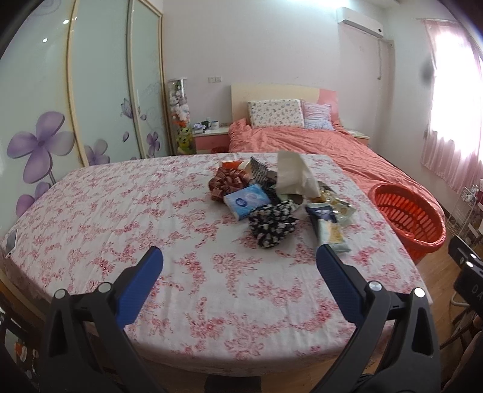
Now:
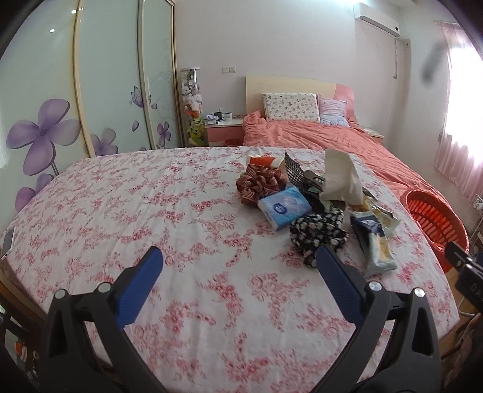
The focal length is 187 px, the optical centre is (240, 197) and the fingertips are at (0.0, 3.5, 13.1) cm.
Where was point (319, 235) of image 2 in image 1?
[269, 221]
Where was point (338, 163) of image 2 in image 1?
[290, 161]
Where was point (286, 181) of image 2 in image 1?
[249, 180]
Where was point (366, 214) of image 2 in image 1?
[322, 205]
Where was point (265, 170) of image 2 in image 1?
[232, 172]
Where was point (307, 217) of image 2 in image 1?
[259, 206]
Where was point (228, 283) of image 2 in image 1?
[195, 260]
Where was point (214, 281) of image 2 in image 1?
[185, 259]
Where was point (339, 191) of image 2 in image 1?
[292, 185]
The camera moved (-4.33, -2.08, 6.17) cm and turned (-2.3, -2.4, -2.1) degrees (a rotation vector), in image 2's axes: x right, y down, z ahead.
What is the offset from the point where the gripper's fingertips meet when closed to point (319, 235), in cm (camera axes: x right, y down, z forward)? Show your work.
In image 1: (269, 221)
Lens distortion: too large to triangulate
Estimated depth ≈ 21.1 cm
Right of the camera ≈ 9.7 cm
Down from the camera ≈ 4.7 cm
Offset = (right, down, depth) - fingertips = (9.7, 4.7, 21.1) - (0.0, 3.5, 13.1) = (9.7, 1.2, 8.0) cm
Would the fingertips close on that exact spot? no
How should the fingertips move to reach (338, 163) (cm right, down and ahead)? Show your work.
In image 1: (290, 161)
Lens distortion: too large to triangulate
Estimated depth ≈ 24.5 cm
Right of the camera ≈ 14.6 cm
Down from the camera ≈ -5.0 cm
Offset = (right, down, depth) - fingertips = (14.6, -5.0, 24.5) - (0.0, 3.5, 13.1) = (14.6, -8.5, 11.4) cm
Would the fingertips close on that exact spot? no
